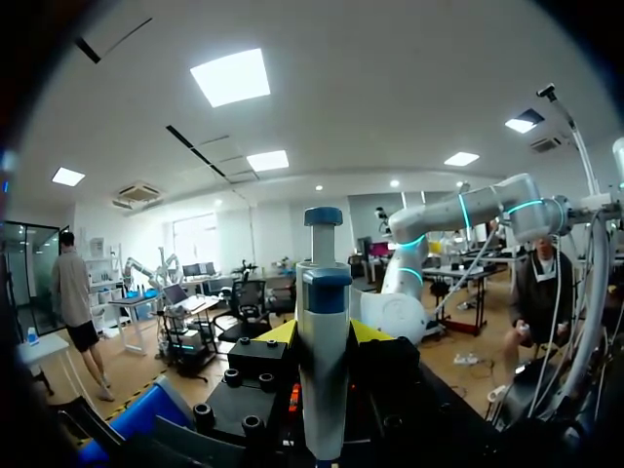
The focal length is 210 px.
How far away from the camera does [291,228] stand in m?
5.205

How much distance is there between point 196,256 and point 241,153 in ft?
12.106

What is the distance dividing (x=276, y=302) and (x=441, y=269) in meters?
2.231

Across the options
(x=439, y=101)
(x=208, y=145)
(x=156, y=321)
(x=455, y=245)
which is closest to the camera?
(x=439, y=101)

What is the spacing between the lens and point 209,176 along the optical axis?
122.10 inches

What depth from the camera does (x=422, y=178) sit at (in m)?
4.392

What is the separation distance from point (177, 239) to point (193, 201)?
195.9 centimetres

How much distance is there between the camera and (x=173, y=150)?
1.950 m

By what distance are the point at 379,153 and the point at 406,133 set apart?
763 millimetres

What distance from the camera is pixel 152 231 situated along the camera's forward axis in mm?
4305

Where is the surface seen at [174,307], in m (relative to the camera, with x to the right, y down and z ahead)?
(-1.343, 0.583, 1.471)

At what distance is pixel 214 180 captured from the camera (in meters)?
3.353

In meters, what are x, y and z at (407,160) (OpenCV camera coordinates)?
(1.653, -1.612, 3.540)

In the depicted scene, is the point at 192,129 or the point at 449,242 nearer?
the point at 192,129

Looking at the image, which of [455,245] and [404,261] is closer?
[404,261]

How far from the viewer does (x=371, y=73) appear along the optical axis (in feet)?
4.440

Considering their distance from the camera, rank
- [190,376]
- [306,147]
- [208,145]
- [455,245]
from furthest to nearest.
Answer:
[455,245] → [306,147] → [208,145] → [190,376]

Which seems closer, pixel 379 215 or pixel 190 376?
pixel 190 376

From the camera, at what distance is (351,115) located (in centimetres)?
207.7

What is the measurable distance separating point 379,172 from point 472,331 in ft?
10.881

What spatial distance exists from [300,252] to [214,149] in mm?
3363

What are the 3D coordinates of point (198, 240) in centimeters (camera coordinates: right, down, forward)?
(-338.9, -9.1, 499.1)

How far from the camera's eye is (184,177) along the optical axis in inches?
112.06
